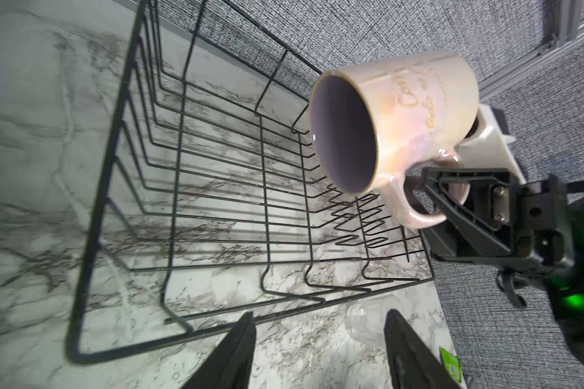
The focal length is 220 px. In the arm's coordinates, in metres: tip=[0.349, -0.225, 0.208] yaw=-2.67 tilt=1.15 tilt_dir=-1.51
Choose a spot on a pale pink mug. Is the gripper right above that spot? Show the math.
Pale pink mug: at (393, 110)
Where the gripper would land: (188, 327)
Offset right in the picture ≈ 0.020 m
Offset up in the picture ≈ 0.102 m
Picture right, in the arm's axes = (cos(yaw), sin(yaw)) = (cos(-2.67), sin(-2.67)) = (-0.891, -0.454)
Picture up, in the arm's axes = (-sin(yaw), cos(yaw)) = (0.454, -0.891)
Move = offset right × picture right + offset up × picture up = 0.020 × (-0.891, -0.454) + 0.102 × (0.454, -0.891) = (0.028, -0.100) m
Goal = tip + move = (0.349, -0.225) + (0.028, -0.100) = (0.377, -0.325) m
Length of the move = √(0.028² + (-0.100)²) = 0.104 m
Lined up (within 0.02 m)? 0.104 ≥ 0.02, so no
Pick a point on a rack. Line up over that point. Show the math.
Rack: at (217, 199)
Where the gripper would land: (188, 327)
Offset right in the picture ≈ -0.004 m
Offset up in the picture ≈ 0.136 m
Picture right, in the arm's axes = (cos(yaw), sin(yaw)) = (cos(-2.67), sin(-2.67)) = (-0.891, -0.454)
Picture up, in the arm's axes = (-sin(yaw), cos(yaw)) = (0.454, -0.891)
Move = offset right × picture right + offset up × picture up = -0.004 × (-0.891, -0.454) + 0.136 × (0.454, -0.891) = (0.065, -0.119) m
Goal = tip + move = (0.349, -0.225) + (0.065, -0.119) = (0.414, -0.344) m
Length of the move = √(0.065² + (-0.119)²) = 0.136 m
Already lined up (within 0.02 m)? 0.136 ≥ 0.02, so no
